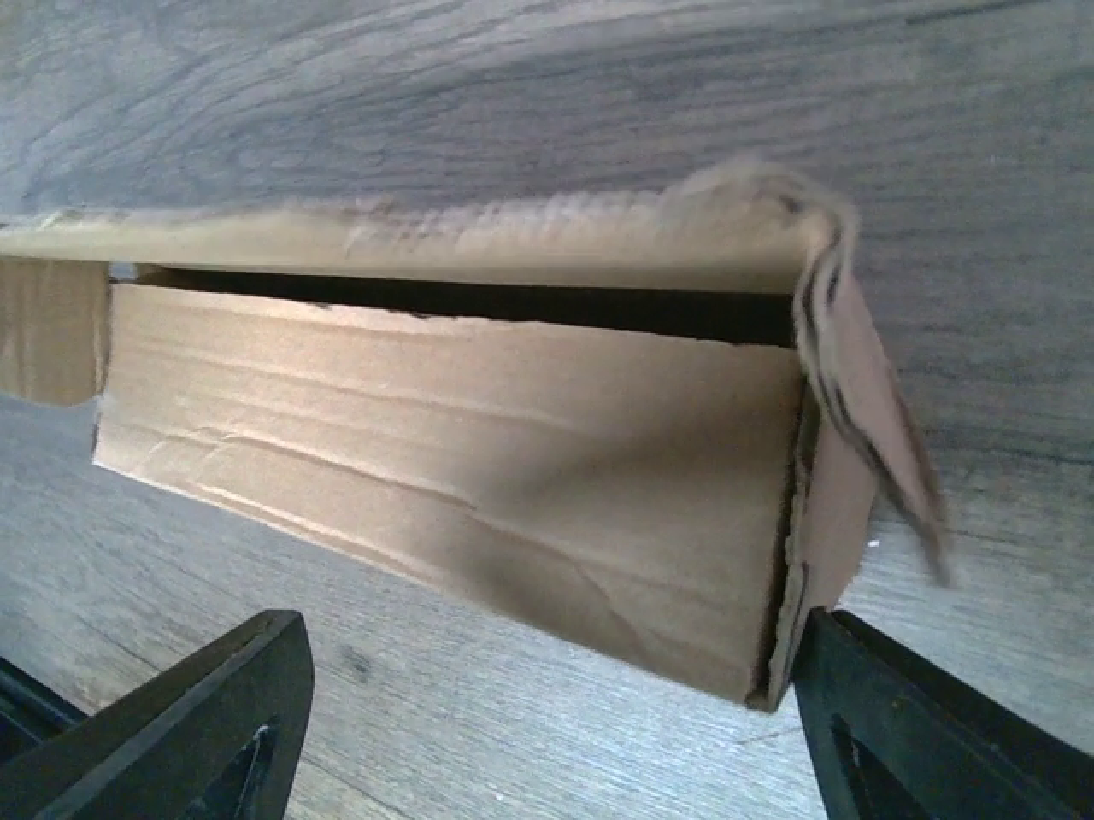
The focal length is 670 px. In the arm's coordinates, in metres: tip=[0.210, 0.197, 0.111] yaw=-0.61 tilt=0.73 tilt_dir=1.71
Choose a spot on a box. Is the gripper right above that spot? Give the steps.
Box: pixel (609, 417)
Where the gripper would land: (579, 639)
Error right in the image ~ 0.005 m
Error up in the image ~ 0.034 m
Image right, in the arm's axes = (cos(yaw), sin(yaw)) = (cos(-0.61), sin(-0.61)) = (0.820, -0.573)
Image up, in the arm's axes = (-sin(yaw), cos(yaw)) = (0.573, 0.820)
Move = error right * image right + error up * image up = 0.005 * (0.820, -0.573) + 0.034 * (0.573, 0.820) = (0.024, 0.025) m
New position = tip + move = (0.210, 0.197) + (0.024, 0.025) = (0.234, 0.222) m
Length of the move = sqrt(0.024**2 + 0.025**2) = 0.035 m
Lined up (within 0.02 m)? 0.035 >= 0.02, so no
